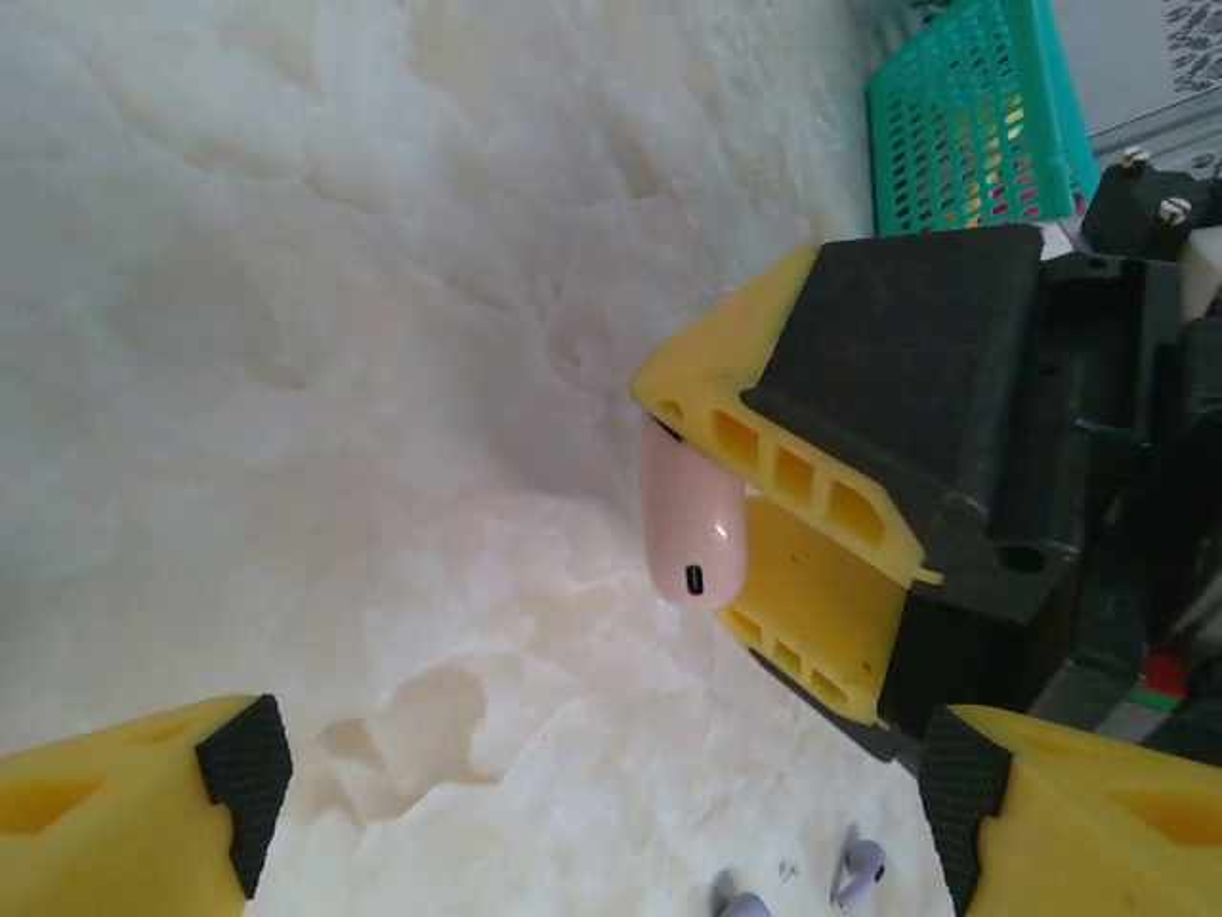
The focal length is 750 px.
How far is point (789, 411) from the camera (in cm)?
11.0
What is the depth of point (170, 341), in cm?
12.9
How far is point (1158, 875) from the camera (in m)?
0.061
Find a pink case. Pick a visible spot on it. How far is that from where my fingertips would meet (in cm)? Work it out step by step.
Where the fingertips would meet: at (604, 739), depth ≈ 9.4 cm
Pink case: at (694, 505), depth ≈ 13.8 cm
Ahead = object depth - fingertip depth = 13.8 - 9.4 = 4.4 cm
Right of the fingertips ≈ 1.7 cm
Down from the fingertips ≈ -2.7 cm
Total distance = sqrt(ahead^2 + right^2 + down^2) = sqrt(4.4^2 + 1.7^2 + (-2.7)^2) = 5.4 cm
